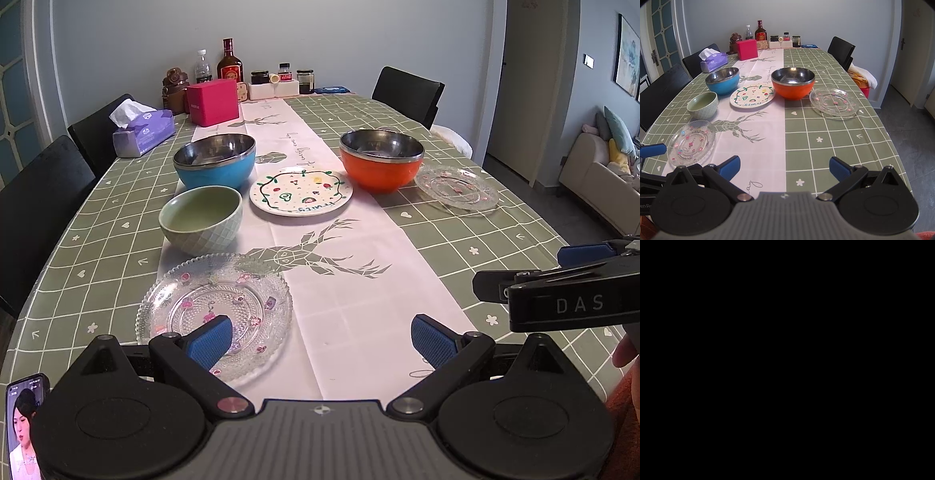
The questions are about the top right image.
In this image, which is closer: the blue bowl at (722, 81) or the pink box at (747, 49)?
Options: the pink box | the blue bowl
the blue bowl
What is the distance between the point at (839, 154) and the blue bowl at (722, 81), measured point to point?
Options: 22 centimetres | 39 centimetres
39 centimetres
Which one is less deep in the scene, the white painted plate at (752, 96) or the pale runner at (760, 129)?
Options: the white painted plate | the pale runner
the pale runner
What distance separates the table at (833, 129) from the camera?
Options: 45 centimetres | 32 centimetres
32 centimetres
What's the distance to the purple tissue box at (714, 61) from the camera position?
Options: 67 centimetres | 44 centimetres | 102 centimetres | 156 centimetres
67 centimetres
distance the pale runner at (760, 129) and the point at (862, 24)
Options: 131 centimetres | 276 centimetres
131 centimetres
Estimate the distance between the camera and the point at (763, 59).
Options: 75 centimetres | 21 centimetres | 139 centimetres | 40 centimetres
75 centimetres
